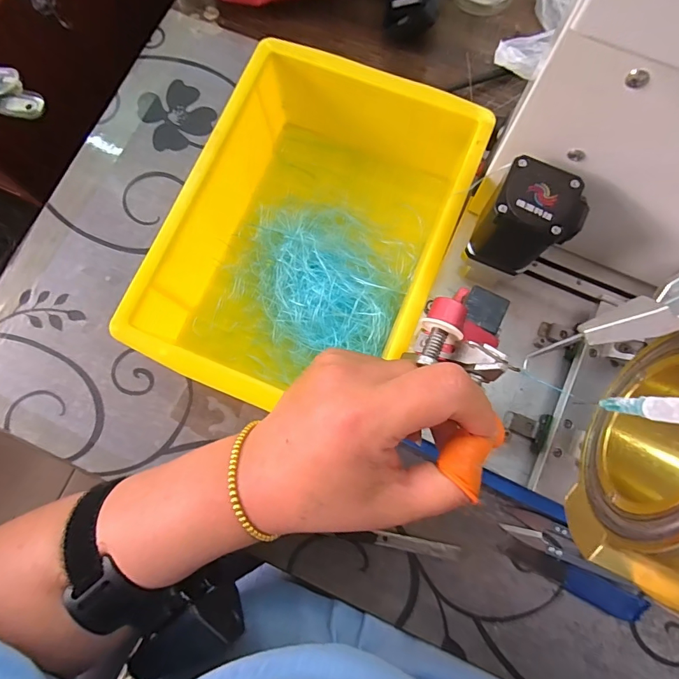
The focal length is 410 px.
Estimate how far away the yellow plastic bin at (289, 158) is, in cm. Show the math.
Edge pixels: (394, 75), (232, 397)
Actual size ≈ 26.9 cm
Size in pixels = √((394 - 232)² + (397 - 75)²) = 360 px
Depth = focal length · actual size / size in pixels = 410 · 26.9 / 360 = 30.6 cm
